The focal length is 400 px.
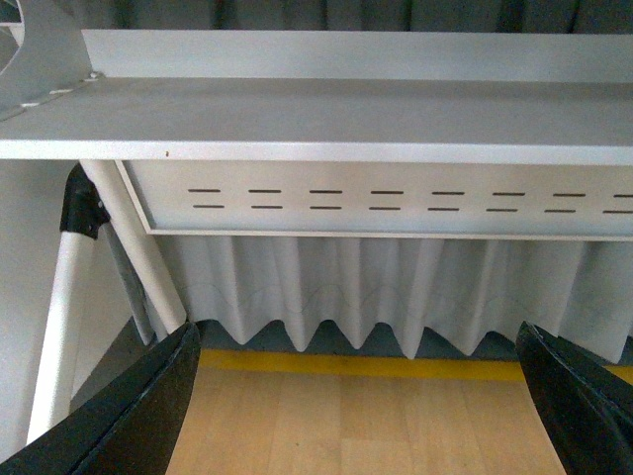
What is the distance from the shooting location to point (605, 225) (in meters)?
0.618

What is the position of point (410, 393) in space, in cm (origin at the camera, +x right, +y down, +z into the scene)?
(18.6, 29.5, 77.3)

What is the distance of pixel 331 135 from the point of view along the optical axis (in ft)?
1.192

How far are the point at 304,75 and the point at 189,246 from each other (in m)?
0.388

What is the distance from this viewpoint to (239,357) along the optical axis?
851 mm

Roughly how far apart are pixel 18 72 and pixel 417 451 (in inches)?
30.07

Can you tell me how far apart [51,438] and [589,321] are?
2.758 ft

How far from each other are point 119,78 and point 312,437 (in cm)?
63.2

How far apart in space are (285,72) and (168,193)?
23.5 cm

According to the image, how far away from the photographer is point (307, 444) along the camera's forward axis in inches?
26.62

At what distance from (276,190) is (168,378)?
20.24 inches

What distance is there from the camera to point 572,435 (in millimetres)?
80

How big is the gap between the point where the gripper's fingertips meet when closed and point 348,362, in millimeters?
775

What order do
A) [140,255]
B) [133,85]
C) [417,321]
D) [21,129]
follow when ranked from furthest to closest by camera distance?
[417,321] > [140,255] > [133,85] > [21,129]

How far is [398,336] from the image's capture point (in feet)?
2.533

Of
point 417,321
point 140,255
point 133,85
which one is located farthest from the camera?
point 417,321

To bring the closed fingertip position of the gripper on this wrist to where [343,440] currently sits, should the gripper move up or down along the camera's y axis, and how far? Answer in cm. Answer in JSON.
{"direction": "down", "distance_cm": 32.4}

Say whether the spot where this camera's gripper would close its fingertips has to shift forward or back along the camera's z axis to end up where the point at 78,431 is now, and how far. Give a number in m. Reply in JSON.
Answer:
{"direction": "back", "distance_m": 0.037}

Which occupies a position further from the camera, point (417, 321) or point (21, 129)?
point (417, 321)

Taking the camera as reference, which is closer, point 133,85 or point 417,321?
point 133,85

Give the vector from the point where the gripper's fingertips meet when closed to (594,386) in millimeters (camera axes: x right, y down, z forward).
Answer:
(44, 6, -27)

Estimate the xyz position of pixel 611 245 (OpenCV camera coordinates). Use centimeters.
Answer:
(49.6, 0.4, 65.6)

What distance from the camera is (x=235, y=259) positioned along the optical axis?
0.712 meters

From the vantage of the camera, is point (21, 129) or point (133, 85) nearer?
point (21, 129)

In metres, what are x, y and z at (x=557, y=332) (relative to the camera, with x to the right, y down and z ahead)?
(0.425, 0.156, 0.690)

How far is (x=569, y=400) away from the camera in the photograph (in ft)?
0.263

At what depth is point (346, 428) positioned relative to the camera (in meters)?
0.706
